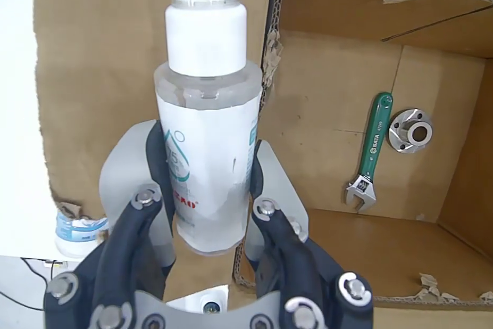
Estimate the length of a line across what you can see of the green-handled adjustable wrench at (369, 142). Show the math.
True size ≈ 15.3 cm
Edges: (358, 211), (378, 94)
Size in the image = √((378 - 358)² + (211 - 94)²) = 119 px
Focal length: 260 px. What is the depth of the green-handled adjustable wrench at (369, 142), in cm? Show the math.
Depth = focal length · true size / size in the image = 260 · 15.3 / 119 = 33.4 cm
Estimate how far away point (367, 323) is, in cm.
6.3
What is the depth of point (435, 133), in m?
0.313
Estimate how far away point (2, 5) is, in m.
0.312
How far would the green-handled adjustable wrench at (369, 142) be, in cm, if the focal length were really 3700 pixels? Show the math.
Depth = focal length · true size / size in the image = 3700 · 15.3 / 119 = 475.7 cm
